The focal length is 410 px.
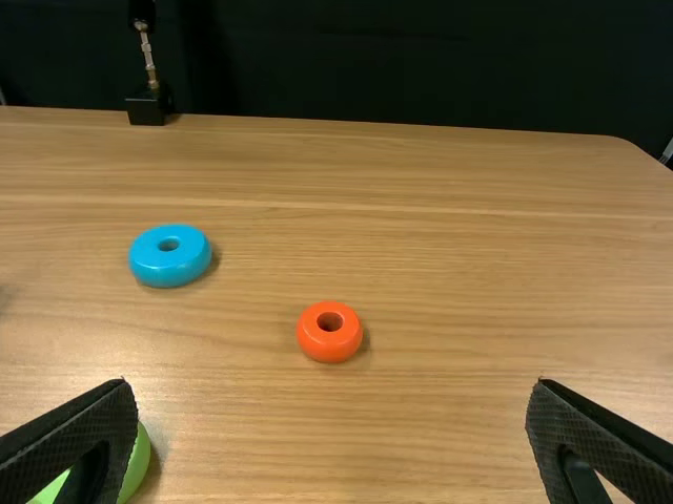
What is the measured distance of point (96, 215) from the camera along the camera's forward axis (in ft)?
1.245

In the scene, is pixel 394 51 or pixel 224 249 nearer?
pixel 224 249

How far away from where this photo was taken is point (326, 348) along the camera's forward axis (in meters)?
0.254

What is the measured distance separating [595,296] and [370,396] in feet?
0.706

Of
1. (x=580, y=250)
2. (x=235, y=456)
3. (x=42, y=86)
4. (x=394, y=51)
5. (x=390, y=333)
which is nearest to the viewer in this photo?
(x=235, y=456)

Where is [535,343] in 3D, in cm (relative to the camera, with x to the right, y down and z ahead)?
(14.7, 6.4, 28.9)

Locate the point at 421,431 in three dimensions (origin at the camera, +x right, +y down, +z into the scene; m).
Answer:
(0.053, 0.102, 0.234)

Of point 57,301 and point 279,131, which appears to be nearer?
point 57,301

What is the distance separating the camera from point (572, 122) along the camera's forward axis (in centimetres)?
69.6

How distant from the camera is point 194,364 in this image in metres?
0.260

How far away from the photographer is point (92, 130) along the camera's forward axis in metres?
0.525

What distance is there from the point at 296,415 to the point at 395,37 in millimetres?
599

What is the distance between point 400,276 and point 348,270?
43mm

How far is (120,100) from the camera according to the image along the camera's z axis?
0.711 m

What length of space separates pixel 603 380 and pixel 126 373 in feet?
1.011

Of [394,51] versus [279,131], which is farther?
[394,51]

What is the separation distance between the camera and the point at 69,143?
0.494 meters

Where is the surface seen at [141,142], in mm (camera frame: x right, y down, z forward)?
(-234, -139, 505)

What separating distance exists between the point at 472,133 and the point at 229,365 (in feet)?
1.608

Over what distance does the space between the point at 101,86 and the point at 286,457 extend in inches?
28.63

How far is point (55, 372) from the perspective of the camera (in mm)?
249

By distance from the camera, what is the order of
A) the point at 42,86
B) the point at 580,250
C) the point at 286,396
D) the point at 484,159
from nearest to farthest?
the point at 286,396, the point at 580,250, the point at 484,159, the point at 42,86

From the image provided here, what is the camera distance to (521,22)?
611 millimetres
